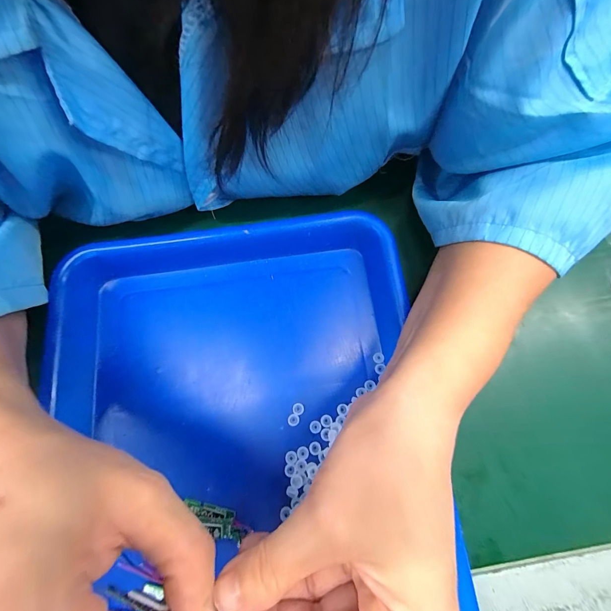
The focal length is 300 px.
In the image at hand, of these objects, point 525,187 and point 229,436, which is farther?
point 229,436

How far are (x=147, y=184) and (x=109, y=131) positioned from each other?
0.042m

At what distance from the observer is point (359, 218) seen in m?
0.221

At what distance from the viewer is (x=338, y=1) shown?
0.119 m

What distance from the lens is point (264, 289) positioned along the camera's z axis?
0.776ft

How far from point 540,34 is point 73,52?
0.207 m

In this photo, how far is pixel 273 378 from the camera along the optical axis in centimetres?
22.2

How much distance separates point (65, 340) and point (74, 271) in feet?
0.164

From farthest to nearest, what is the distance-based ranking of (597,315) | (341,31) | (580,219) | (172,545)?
(597,315) > (580,219) > (341,31) > (172,545)

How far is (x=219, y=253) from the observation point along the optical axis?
24.0cm

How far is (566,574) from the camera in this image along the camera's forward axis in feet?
0.611

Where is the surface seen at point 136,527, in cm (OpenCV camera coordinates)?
(-5.9, 7.8, 10.3)

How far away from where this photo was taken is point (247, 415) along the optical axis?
0.215m

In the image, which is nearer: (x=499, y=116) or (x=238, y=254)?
(x=499, y=116)

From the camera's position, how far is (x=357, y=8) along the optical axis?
12.0 centimetres

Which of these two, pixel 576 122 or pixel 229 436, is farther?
pixel 229 436

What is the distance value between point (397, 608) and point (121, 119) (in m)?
0.247

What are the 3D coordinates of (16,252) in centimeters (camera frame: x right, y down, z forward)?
(-18.6, -3.4, 19.1)

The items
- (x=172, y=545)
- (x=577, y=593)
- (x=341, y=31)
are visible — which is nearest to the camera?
(x=172, y=545)

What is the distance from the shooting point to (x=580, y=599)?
0.594 feet

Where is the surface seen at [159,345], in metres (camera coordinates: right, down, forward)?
(-0.115, 0.032, 0.233)

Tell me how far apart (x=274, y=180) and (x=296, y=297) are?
87mm

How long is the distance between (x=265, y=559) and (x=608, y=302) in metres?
0.293
